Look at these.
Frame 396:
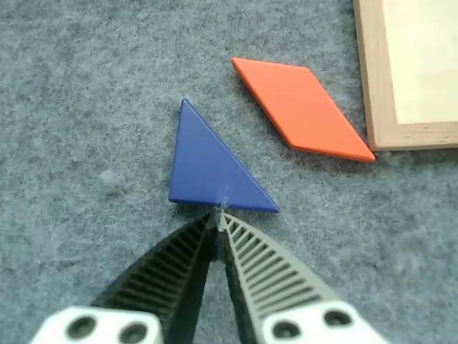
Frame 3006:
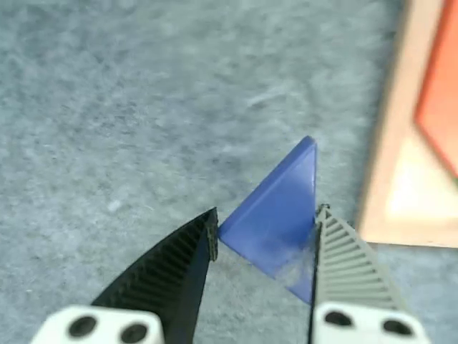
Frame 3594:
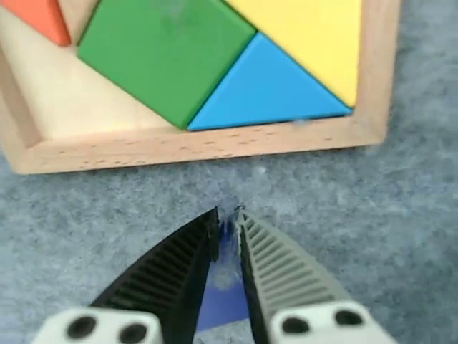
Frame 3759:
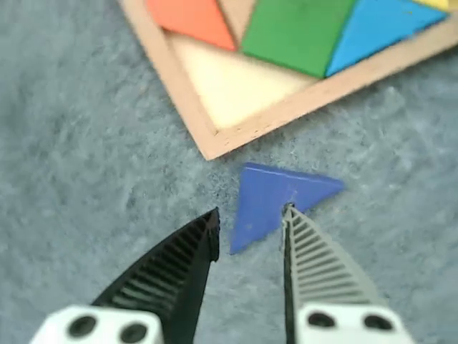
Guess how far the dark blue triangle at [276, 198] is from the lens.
It's about 153 millimetres away.

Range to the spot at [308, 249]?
Estimated at 102 millimetres.

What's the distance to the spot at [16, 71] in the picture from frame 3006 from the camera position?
The spot at [16, 71] in the picture from frame 3006 sits about 138 millimetres away.

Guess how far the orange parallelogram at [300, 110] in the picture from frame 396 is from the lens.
The orange parallelogram at [300, 110] in the picture from frame 396 sits about 134 millimetres away.

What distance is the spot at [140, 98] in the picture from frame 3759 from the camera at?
Maybe 153 millimetres.

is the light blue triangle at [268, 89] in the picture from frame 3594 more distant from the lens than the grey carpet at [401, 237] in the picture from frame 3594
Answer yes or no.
No

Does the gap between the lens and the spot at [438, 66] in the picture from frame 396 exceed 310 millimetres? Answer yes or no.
No

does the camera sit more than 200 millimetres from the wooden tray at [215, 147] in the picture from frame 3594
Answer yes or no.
No

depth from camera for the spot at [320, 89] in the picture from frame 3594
I'd say 88 millimetres.

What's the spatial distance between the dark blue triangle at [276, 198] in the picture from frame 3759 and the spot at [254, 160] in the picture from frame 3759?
Looks like 21 millimetres.

